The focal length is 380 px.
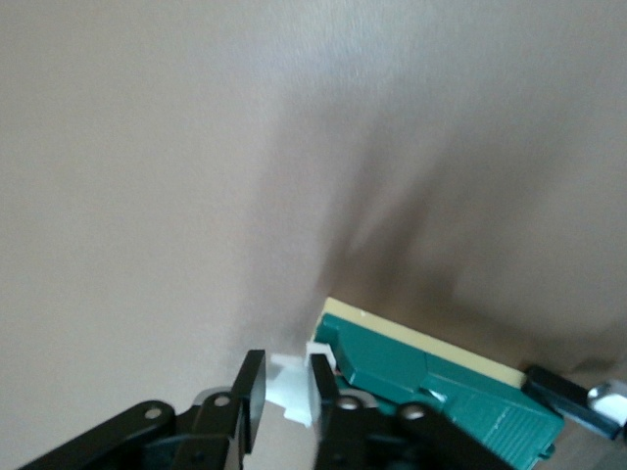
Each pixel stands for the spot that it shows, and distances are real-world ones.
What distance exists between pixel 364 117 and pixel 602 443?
207mm

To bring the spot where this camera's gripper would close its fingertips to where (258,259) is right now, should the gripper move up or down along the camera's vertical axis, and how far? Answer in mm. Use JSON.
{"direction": "up", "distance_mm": 48}

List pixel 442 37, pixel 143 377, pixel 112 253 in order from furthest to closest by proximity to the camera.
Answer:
pixel 143 377
pixel 112 253
pixel 442 37

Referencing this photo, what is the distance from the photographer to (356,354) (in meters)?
0.161

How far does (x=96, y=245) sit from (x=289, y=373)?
13.0 centimetres

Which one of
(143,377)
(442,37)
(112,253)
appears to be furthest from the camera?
(143,377)

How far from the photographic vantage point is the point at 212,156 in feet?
0.594

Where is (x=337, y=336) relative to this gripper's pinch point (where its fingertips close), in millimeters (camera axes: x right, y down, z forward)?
(21, -15, 7)

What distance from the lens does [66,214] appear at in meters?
0.204

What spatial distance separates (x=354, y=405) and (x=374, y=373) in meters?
0.041

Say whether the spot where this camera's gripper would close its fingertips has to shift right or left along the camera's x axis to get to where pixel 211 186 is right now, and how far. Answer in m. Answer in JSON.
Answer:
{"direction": "left", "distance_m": 0.041}

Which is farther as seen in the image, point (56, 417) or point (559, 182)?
point (56, 417)

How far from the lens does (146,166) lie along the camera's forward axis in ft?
0.617

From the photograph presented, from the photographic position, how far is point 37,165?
0.198 metres

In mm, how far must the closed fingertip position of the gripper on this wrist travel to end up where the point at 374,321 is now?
50

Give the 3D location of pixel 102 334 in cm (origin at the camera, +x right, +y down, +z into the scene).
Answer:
(-12.8, 5.9, 22.5)

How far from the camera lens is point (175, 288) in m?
0.207

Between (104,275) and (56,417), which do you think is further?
(56,417)

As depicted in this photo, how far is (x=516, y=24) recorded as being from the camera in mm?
146

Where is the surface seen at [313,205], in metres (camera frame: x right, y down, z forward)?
(-0.001, -0.015, 0.181)

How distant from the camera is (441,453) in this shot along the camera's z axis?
9.4 centimetres

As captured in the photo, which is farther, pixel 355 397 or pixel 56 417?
pixel 56 417

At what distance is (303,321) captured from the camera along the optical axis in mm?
201

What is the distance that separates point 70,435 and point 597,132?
1.143ft

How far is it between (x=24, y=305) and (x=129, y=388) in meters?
0.080

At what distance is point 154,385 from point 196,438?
15.6 centimetres

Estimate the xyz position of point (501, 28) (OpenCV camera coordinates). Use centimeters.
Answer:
(7.2, -8.1, 14.7)
